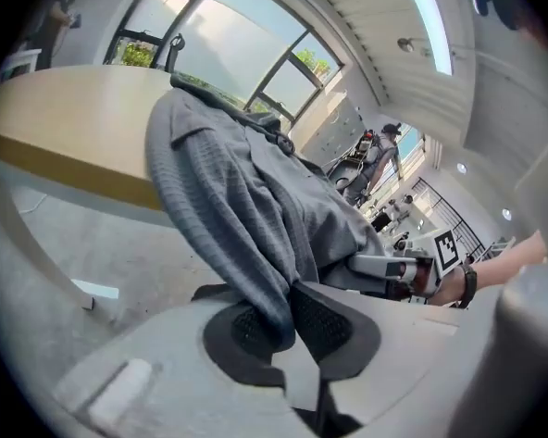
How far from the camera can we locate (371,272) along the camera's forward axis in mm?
169

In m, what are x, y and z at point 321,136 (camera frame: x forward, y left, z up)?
(1.960, -0.754, 1.329)

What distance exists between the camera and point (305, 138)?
6.602 feet

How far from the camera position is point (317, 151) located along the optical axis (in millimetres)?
2159

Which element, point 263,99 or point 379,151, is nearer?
point 379,151

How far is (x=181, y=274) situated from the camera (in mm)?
707

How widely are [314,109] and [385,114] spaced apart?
168.2 cm

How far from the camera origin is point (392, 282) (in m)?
0.162

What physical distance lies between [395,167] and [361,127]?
13.053ft

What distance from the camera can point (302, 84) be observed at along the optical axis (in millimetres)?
1824

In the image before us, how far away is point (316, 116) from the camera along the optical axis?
75.20 inches

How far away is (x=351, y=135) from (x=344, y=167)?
131.5 cm

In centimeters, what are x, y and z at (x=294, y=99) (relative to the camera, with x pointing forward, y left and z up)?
(202.2, -34.5, 215.9)

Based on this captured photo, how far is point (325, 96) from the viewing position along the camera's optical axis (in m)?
1.812

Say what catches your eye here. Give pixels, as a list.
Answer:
- cloth (237, 194)

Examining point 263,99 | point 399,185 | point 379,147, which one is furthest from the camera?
point 399,185

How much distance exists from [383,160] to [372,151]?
159mm
